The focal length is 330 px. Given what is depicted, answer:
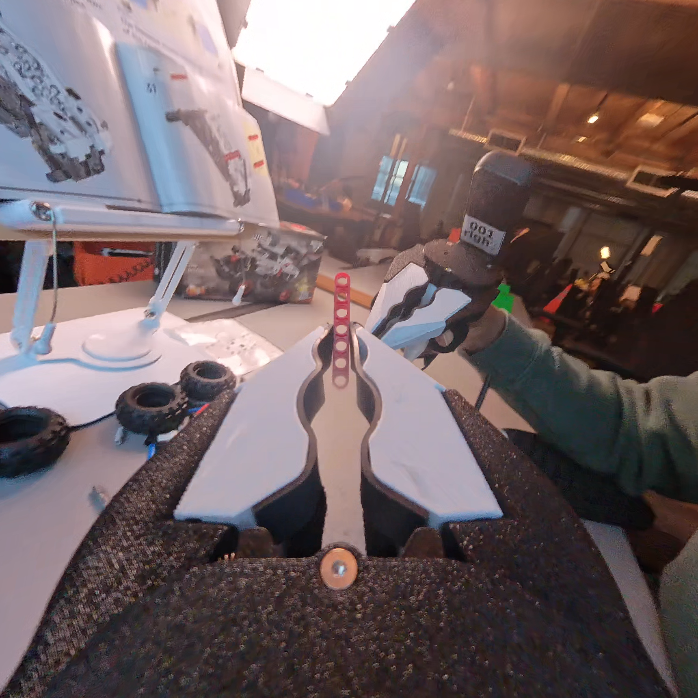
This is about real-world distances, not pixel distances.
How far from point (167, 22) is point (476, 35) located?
4619 millimetres

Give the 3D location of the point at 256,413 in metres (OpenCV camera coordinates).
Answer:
(-0.025, 0.018, 0.087)

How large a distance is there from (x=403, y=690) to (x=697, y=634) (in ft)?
1.140

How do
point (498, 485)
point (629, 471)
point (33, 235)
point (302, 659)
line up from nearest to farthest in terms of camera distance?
1. point (302, 659)
2. point (498, 485)
3. point (33, 235)
4. point (629, 471)

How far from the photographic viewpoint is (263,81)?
0.623m

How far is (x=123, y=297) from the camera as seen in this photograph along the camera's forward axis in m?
0.491

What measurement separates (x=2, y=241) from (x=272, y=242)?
62.84 inches

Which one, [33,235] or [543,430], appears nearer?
[33,235]

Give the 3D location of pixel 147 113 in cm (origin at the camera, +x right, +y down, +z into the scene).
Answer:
(-16.9, -19.4, 28.1)

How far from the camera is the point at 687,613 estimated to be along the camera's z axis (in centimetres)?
24.0

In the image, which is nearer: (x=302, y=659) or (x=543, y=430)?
(x=302, y=659)

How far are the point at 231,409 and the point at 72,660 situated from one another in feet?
0.174

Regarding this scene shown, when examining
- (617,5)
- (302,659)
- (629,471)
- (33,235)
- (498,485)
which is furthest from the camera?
(617,5)

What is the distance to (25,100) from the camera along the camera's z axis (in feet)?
0.678

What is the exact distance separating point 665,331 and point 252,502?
5.208ft

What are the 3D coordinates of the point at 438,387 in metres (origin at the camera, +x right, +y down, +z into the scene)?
(0.027, 0.012, 0.098)

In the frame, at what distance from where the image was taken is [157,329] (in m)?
0.427

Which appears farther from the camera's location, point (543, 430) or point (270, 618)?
point (543, 430)

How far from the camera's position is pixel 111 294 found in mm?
488

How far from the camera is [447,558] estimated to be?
0.059 m

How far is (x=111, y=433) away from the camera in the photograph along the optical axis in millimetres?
271

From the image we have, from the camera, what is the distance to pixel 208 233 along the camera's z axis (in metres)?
0.351
